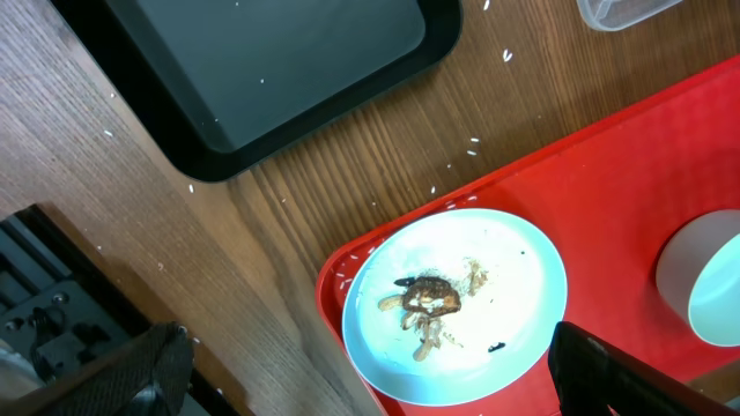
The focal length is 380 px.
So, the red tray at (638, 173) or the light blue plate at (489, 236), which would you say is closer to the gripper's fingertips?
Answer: the light blue plate
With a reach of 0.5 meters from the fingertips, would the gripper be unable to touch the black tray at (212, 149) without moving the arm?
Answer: no
